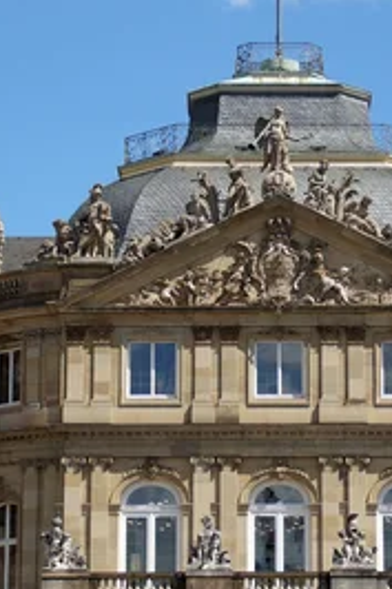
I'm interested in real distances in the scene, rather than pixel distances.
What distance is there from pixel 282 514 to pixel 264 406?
2.93m

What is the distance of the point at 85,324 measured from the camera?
200 ft

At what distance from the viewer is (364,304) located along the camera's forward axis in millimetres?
60583

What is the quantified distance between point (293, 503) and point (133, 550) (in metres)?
4.41

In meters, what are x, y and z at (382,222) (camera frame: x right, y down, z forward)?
(5.24, -2.03, 63.73)

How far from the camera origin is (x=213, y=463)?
6032cm

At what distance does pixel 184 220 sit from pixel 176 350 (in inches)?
139

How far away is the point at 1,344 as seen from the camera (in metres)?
63.1

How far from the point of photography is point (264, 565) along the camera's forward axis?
59.9 m

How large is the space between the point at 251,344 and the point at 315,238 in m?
3.35

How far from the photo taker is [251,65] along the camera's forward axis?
235ft

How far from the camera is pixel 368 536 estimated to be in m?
59.6

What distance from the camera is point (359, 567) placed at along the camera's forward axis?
55.5 metres

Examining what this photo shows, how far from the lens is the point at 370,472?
60.2 metres

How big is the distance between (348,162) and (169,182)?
5293mm

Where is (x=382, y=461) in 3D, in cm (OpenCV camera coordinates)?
(496, 446, 6026)

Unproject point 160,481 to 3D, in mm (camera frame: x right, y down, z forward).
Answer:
(-944, 4989, 60438)

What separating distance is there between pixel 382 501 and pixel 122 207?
466 inches
